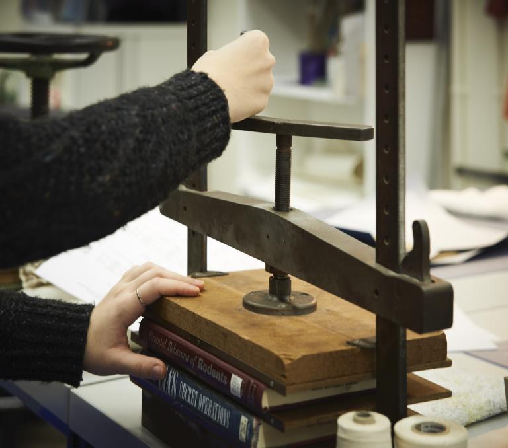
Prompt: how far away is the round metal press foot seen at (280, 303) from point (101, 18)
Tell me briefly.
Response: They're about 14.6 feet apart.

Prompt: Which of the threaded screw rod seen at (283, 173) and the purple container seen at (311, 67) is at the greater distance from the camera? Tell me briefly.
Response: the purple container

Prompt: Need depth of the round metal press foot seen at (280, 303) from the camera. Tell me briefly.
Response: Close to 4.4 feet.

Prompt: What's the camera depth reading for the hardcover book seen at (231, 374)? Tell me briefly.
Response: Its depth is about 4.1 feet.

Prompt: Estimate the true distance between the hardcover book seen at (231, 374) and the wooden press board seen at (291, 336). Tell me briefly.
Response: Somewhere around 0.2 feet.

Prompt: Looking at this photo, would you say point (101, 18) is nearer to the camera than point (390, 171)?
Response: No.

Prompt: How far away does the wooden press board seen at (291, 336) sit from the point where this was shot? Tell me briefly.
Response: Somewhere near 4.1 feet.

